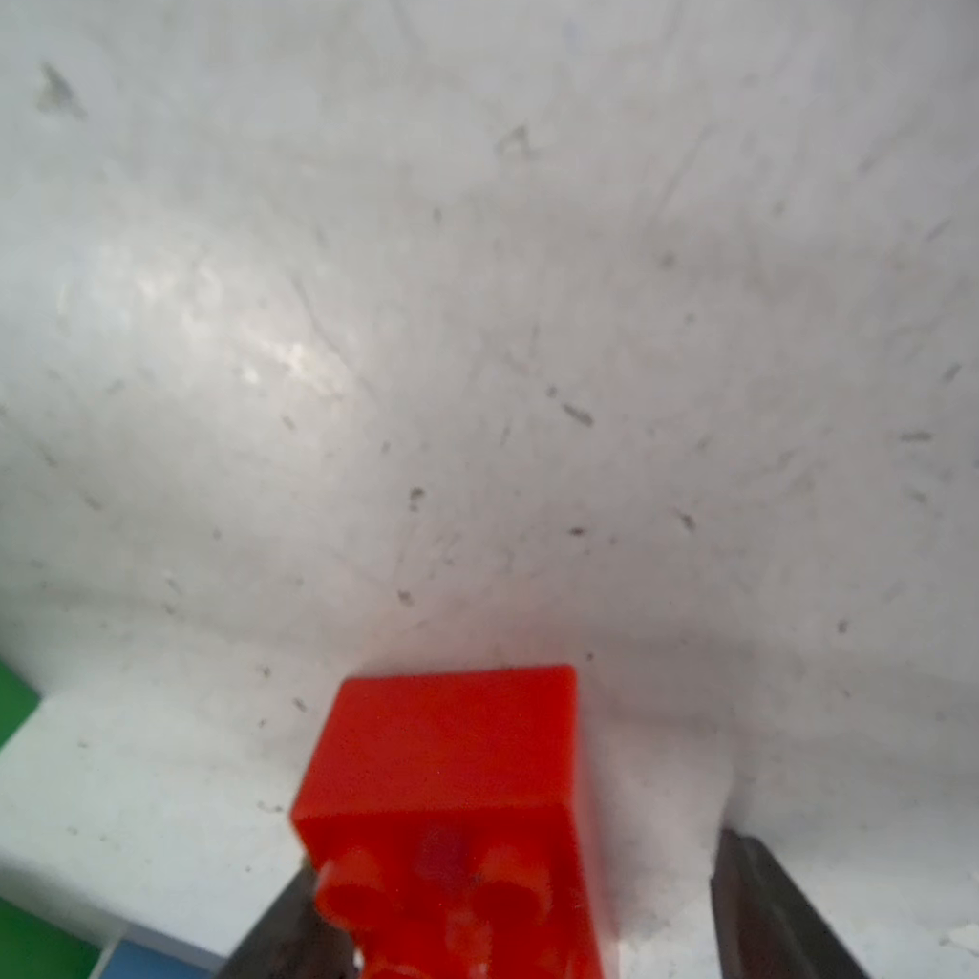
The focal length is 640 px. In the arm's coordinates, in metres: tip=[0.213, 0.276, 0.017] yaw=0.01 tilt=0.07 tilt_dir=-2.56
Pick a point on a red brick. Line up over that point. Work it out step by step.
Red brick: pixel (447, 833)
Spot straight below the gripper: (541, 881)
Error right in the image ~ -0.010 m
Error up in the image ~ 0.030 m
Image right, in the arm's axes = (cos(yaw), sin(yaw)) = (cos(0.01), sin(0.01)) = (1.000, 0.010)
Image up, in the arm's axes = (-sin(yaw), cos(yaw)) = (-0.010, 1.000)
Move = error right * image right + error up * image up = -0.010 * (1.000, 0.010) + 0.030 * (-0.010, 1.000) = (-0.010, 0.030) m
Target = tip + move = (0.213, 0.276) + (-0.010, 0.030) = (0.203, 0.306) m
Distance to move = sqrt((-0.010)**2 + 0.030**2) = 0.032 m
Lined up before moving (within 0.02 m)? 0.032 >= 0.02, so no
